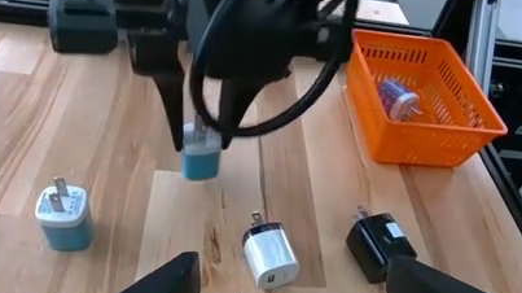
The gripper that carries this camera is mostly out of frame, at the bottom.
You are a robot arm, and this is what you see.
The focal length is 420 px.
Distance, please: fingertips to the orange tray at pixel (433,140).
=> 30.0 cm
Is the prong at pixel (60,182) on the gripper's right or left side?
=> left
How far ahead along the tool axis is the prong at pixel (60,182) from the TCP?
=> 15.5 cm
